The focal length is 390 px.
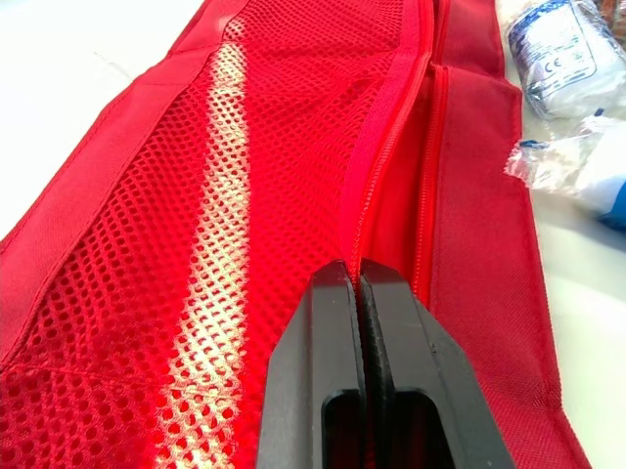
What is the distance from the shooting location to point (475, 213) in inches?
5.08

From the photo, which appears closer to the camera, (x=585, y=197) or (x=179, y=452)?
(x=179, y=452)

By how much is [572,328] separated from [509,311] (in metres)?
0.019

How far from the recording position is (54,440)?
0.089 meters

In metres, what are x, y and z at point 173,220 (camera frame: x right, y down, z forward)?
(-0.046, -0.005, 0.125)

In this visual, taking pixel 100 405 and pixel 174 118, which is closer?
pixel 100 405

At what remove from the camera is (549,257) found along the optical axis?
125 mm

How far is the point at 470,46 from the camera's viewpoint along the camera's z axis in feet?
0.614

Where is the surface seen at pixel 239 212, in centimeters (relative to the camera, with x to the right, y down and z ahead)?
(-2.5, -0.7, 12.7)

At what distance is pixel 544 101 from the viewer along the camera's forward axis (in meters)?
0.166

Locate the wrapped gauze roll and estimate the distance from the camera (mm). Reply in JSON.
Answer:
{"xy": [558, 48], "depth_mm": 173}

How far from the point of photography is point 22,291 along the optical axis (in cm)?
11.3

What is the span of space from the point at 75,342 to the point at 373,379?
0.268 feet

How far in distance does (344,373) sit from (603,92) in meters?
0.173

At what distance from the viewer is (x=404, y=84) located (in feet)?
0.470

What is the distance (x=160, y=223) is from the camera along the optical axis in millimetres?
124

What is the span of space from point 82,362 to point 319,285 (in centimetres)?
6.9

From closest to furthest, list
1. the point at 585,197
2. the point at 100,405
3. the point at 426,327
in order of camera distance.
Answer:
the point at 426,327 < the point at 100,405 < the point at 585,197
